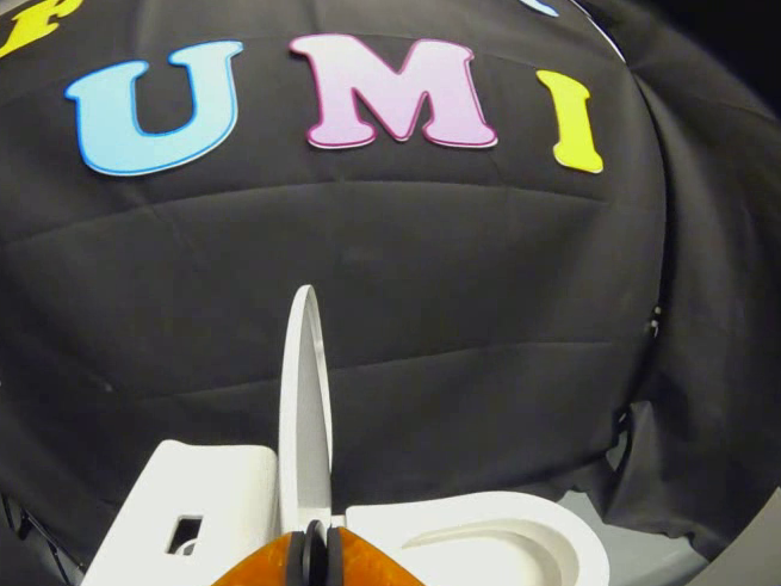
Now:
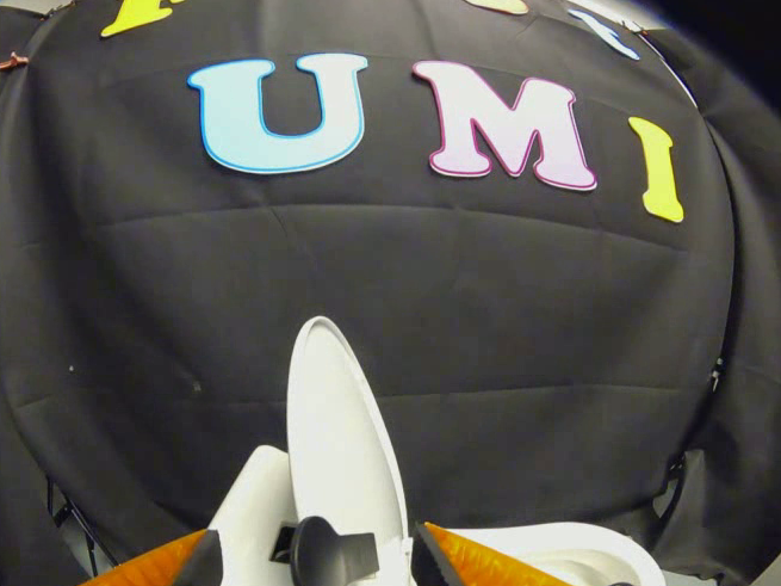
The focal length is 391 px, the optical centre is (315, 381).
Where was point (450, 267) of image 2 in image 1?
[338, 242]
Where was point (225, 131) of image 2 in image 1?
[101, 138]
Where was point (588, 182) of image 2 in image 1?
[486, 138]
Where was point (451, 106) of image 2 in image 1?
[330, 78]
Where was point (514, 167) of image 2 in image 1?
[401, 132]
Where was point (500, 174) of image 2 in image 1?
[385, 141]
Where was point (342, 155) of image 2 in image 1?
[216, 144]
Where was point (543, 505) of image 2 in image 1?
[483, 465]
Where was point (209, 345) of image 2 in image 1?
[113, 347]
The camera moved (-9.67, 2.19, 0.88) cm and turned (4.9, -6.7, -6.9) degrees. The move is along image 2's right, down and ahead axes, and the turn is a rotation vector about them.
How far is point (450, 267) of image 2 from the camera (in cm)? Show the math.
Same point in image 1: (338, 242)
Lens distortion: too large to triangulate
Depth by eye ≈ 64.7 cm
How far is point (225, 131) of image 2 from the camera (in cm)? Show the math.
Same point in image 1: (101, 138)
Lens distortion: too large to triangulate
Depth by eye ≈ 54.6 cm
